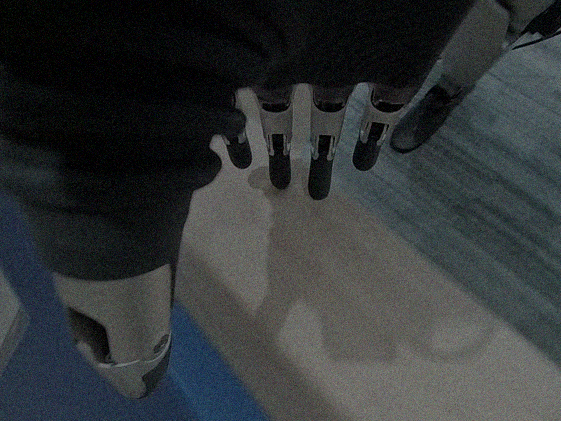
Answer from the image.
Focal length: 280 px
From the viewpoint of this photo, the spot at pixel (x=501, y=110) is 70.5 cm away.
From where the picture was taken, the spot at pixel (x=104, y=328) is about 7.4 cm away.
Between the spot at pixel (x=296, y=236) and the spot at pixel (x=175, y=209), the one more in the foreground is the spot at pixel (x=175, y=209).
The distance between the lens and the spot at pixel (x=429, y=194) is 70.9 cm.
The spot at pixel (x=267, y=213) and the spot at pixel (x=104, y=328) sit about 12.8 cm from each other.
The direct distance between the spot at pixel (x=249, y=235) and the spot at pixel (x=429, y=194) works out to 67.7 cm.
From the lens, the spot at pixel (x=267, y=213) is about 19.0 cm away.
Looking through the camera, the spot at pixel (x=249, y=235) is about 19.3 cm away.
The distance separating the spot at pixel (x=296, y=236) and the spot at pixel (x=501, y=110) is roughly 83.9 cm.
